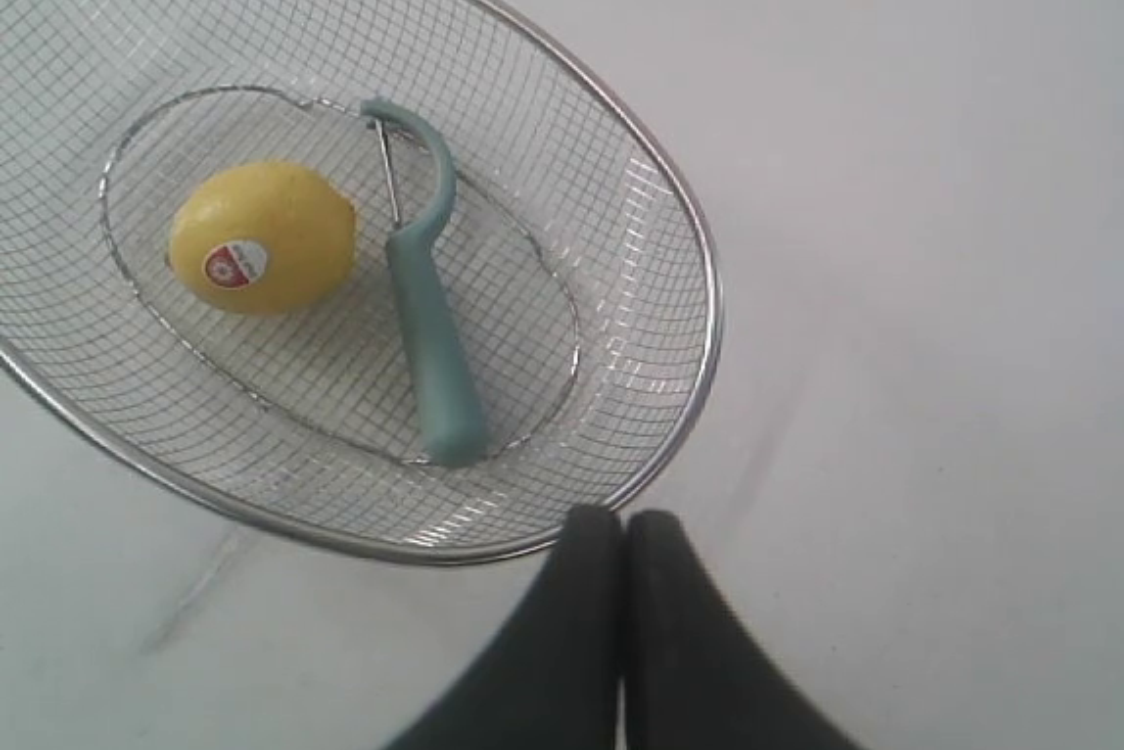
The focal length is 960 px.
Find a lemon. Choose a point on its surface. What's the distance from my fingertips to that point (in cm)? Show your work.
Where the fingertips would meet: pixel (618, 585), depth ≈ 12.0 cm
Lemon: pixel (263, 237), depth ≈ 33.4 cm
Forward = object depth - fingertip depth = 33.4 - 12.0 = 21.4 cm
Right of the fingertips ≈ -12.3 cm
Down from the fingertips ≈ -6.3 cm
Straight-line distance = sqrt(forward^2 + right^2 + down^2) = sqrt(21.4^2 + (-12.3)^2 + (-6.3)^2) = 25.5 cm
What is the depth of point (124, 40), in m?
0.409
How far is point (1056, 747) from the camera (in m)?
0.374
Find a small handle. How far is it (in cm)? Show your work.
Location: (451, 410)
Opposite edges: (406, 351), (458, 341)
Size in pixels = sqrt((458 - 406)^2 + (351 - 341)^2) = 53 px
Actual size ≈ 1.9 cm
Depth = focal length * actual size / size in pixels = 960 * 1.9 / 53 = 34.4 cm
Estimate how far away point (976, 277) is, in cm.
43.7
